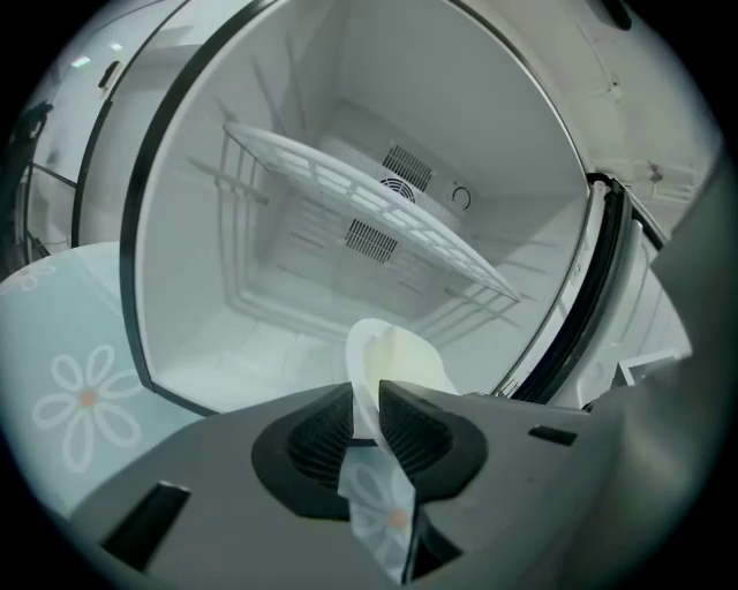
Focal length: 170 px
**Question:** Tell me the distance from the viewpoint to point (436, 263). (Unit: cm) Tell me briefly.
**Answer:** The camera is separated from point (436, 263) by 32.0 cm.

**Question:** Estimate how far from the lens point (424, 191) is. (Unit: cm) Tell me briefly.
**Answer:** Point (424, 191) lies at roughly 26.8 cm from the camera.

**Question:** Is point (426, 172) nearer the camera than point (213, 308) is? Write 1 for yes and 0 for no.
**Answer:** 0

**Question:** What's the distance from my viewpoint to point (424, 194) (cm)? Tell me briefly.
**Answer:** The estimated depth of point (424, 194) from the camera is 26.9 cm.

**Question:** So how far away from us is point (462, 369) in this picture (cm)? Tell me briefly.
**Answer:** Point (462, 369) appears at a camera distance of 23.4 cm.

**Question:** What depth does the camera see point (435, 188) at (cm)? Tell me briefly.
**Answer:** Point (435, 188) lies at roughly 26.9 cm from the camera.

**Question:** Estimate the distance that separates point (424, 194) and point (436, 263). (Unit: cm) Tell me briefly.
**Answer:** Point (436, 263) lies at a distance from point (424, 194) of about 12.9 cm.

